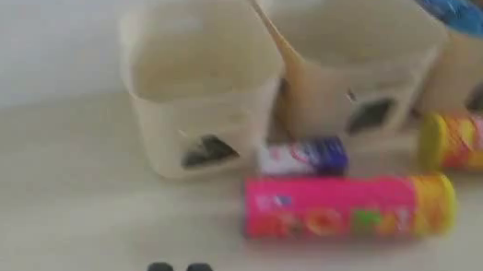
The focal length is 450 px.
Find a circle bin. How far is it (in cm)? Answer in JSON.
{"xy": [203, 65], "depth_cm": 72.3}
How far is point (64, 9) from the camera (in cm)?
63.1
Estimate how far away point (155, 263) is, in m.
0.501
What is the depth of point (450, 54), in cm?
54.1
